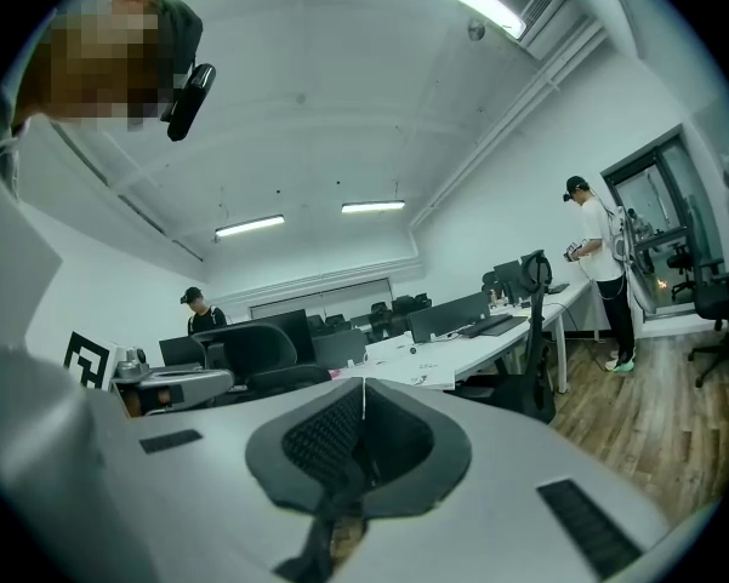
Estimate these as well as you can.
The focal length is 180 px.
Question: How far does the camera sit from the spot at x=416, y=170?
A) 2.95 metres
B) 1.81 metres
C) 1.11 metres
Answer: A

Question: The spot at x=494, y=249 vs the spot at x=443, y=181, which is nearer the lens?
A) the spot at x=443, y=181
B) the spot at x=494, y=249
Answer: B

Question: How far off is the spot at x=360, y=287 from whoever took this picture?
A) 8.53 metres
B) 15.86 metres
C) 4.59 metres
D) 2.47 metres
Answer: C

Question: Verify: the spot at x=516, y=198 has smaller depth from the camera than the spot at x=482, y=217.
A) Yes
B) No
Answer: A

